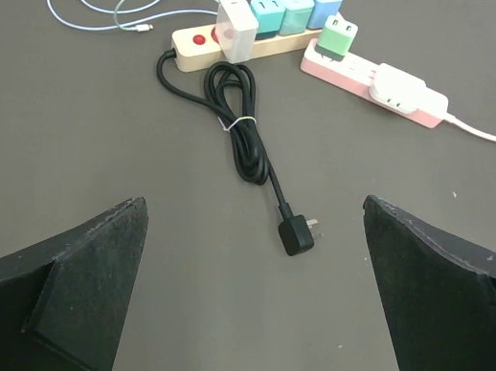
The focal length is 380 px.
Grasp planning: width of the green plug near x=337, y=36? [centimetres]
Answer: 4.0
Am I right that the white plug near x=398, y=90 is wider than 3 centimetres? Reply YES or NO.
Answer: YES
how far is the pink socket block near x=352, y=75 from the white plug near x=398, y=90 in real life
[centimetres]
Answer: 6.1
